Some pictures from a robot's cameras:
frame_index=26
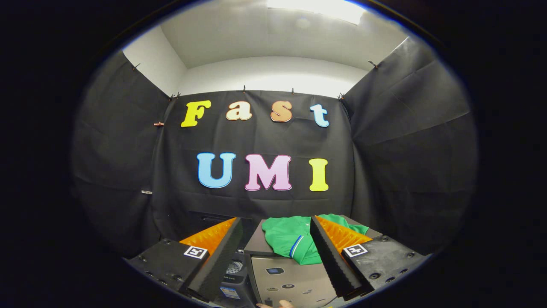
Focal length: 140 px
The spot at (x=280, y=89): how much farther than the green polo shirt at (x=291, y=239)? Around 0.947m.
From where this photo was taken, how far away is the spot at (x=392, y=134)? Around 0.627m.
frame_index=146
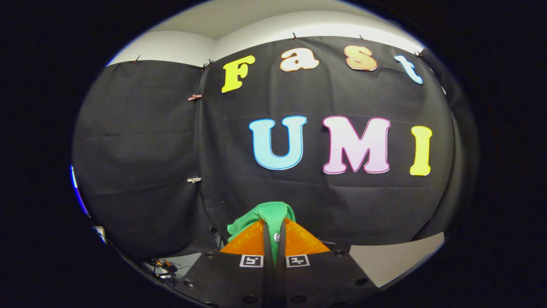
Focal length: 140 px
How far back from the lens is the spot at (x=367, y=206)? Around 0.583m.
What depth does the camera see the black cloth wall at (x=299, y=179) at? Around 0.704m.
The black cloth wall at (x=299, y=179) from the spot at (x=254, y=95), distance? Around 0.608m.
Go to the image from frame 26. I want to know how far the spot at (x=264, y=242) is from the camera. Around 0.323m.
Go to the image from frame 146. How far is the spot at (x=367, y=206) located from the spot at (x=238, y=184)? Around 0.764m.
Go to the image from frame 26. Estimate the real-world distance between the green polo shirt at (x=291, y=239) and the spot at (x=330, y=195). Around 0.809m.
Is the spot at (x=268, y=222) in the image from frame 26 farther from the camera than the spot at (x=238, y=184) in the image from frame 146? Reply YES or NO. NO.
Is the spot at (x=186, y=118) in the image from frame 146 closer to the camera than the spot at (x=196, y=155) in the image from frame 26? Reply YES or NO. YES.
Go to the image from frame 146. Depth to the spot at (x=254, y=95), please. Around 0.733m.
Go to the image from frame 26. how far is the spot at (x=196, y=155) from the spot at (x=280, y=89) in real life Around 1.071m.
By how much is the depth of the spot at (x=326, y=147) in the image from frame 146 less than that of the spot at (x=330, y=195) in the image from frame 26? 0.384m.
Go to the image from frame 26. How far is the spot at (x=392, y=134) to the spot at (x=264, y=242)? Around 0.920m.
